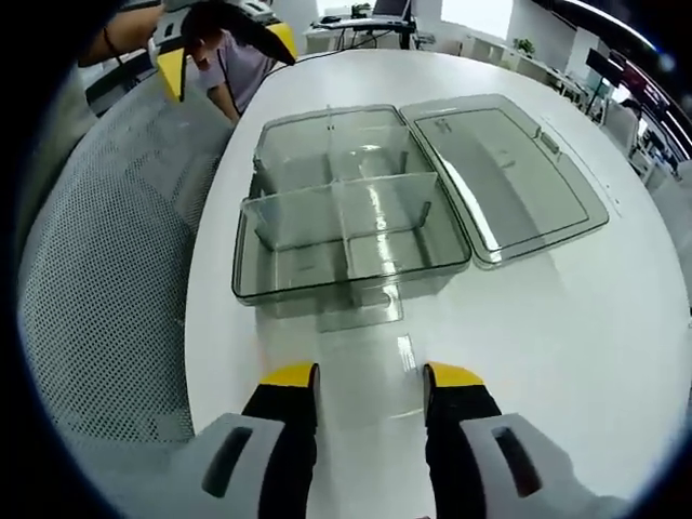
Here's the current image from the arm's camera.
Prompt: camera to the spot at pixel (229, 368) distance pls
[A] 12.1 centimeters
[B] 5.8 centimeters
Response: [A]

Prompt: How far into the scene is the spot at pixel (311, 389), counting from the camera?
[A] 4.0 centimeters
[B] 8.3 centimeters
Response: [B]

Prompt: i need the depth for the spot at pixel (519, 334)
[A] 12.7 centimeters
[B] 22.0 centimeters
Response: [A]

